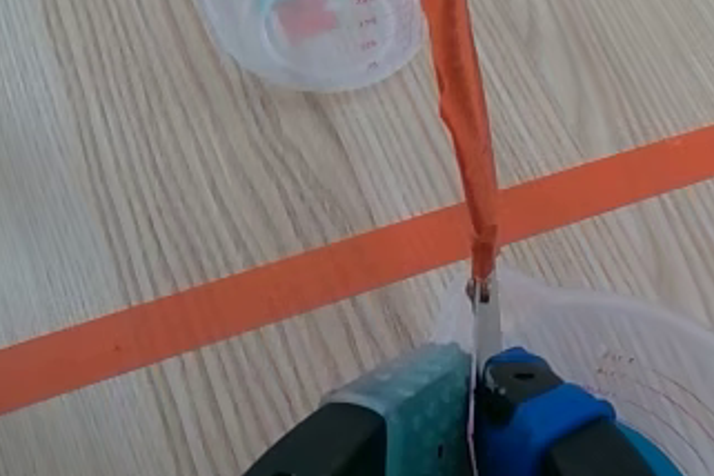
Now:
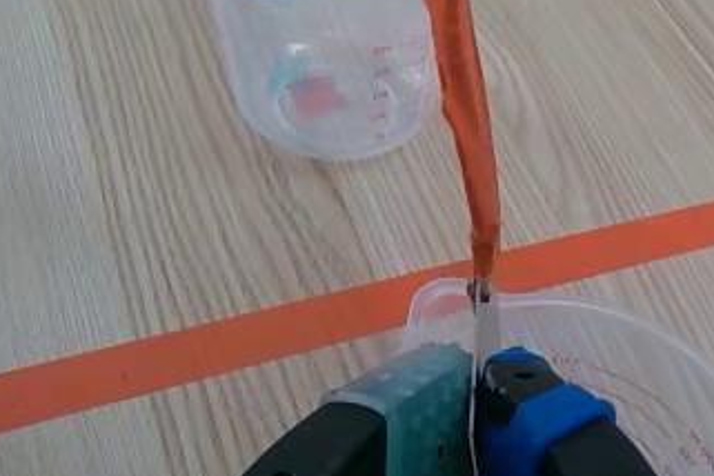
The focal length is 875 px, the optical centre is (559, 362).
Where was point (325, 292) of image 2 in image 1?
[324, 244]
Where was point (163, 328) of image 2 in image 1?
[155, 293]
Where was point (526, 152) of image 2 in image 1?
[537, 67]
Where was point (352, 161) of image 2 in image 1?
[347, 91]
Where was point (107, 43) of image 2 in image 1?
out of view
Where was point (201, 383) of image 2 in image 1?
[198, 353]
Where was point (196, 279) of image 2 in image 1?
[186, 236]
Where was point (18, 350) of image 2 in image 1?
[8, 325]
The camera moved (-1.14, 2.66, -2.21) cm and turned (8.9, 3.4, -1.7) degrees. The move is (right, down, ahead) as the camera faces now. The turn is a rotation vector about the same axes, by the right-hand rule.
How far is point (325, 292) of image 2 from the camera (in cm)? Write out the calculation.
Same point in image 1: (324, 244)
Lens distortion: small
With the camera's turn undone = (324, 244) rotated by (-8.9, -3.4, 1.7) degrees = (271, 372)
Shift in y = 372 - 292 = 80 px
Pixels from centre = 372 - 362 = 10 px
Depth = (focal length · move down - pixels from centre · move ahead) / shift = (875 · 2.66 - 10 · (-2.21)) / 80 = (2327.5 - (-22.1)) / 80 = 2349.6 / 80 = 29.4 cm
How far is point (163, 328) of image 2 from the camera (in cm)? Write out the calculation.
Same point in image 1: (155, 293)
Lens distortion: small
With the camera's turn undone = (155, 293) rotated by (-8.9, -3.4, 1.7) degrees = (91, 416)
Shift in y = 416 - 328 = 88 px
Pixels from centre = 416 - 362 = 54 px
Depth = (focal length · move down - pixels from centre · move ahead) / shift = (875 · 2.66 - 54 · (-2.21)) / 88 = (2327.5 - (-119.34)) / 88 = 2446.84 / 88 = 27.8 cm
